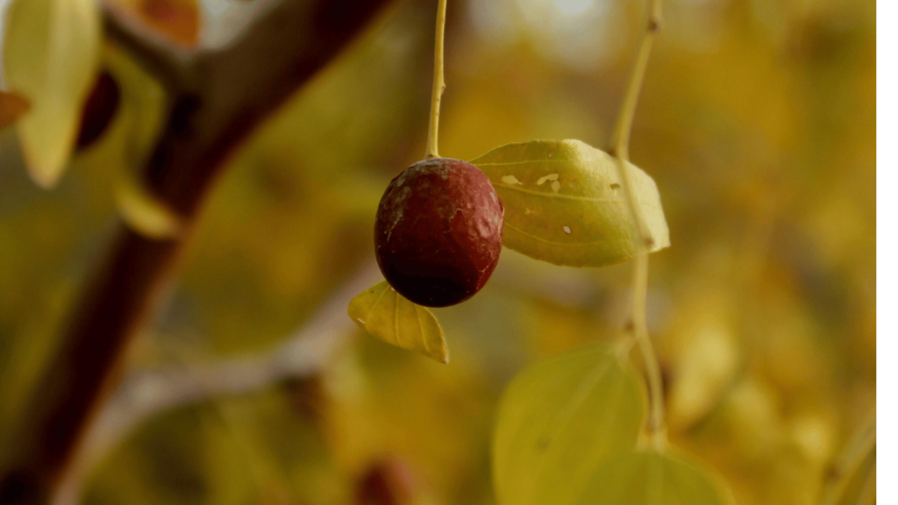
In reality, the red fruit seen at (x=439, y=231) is 1.9 cm wide.
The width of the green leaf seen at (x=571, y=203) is 1.9 cm.
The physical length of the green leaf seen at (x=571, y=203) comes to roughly 3.4 cm.
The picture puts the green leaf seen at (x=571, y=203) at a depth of 17.0 cm.
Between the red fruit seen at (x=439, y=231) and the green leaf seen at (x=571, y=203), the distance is 2.3 cm.
